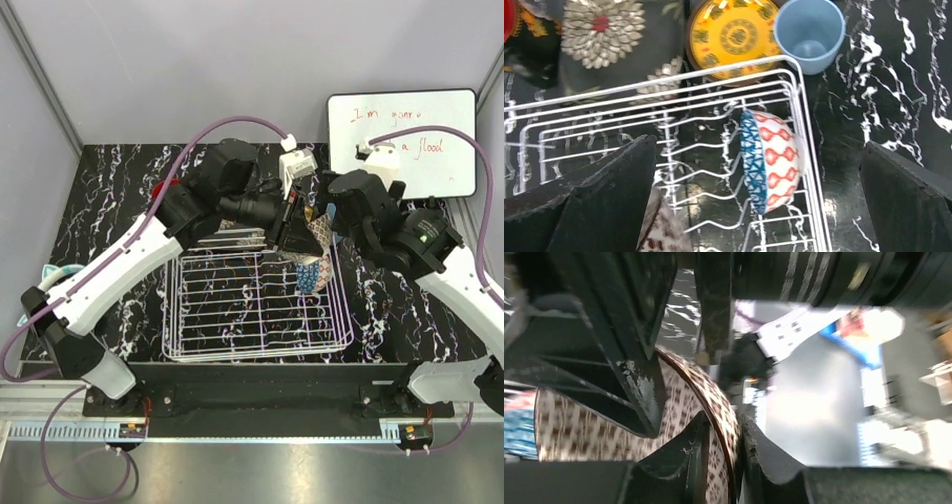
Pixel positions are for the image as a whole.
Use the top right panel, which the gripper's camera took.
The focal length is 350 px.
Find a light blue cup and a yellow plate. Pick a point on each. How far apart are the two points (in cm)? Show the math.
Light blue cup: at (810, 36), depth ~ 47.8 cm
Yellow plate: at (731, 44), depth ~ 50.6 cm
Difference in the image plane ~ 11.0 cm
Depth difference = 50.6 - 47.8 = 2.8 cm
Straight-line distance = sqrt(difference in the image plane**2 + depth difference**2) = sqrt(11.0**2 + 2.8**2) = 11.4 cm
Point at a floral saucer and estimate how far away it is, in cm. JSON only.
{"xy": [607, 30], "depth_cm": 53.4}
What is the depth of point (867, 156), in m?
0.138
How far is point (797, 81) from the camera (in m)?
0.486
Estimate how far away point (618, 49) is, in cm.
52.6
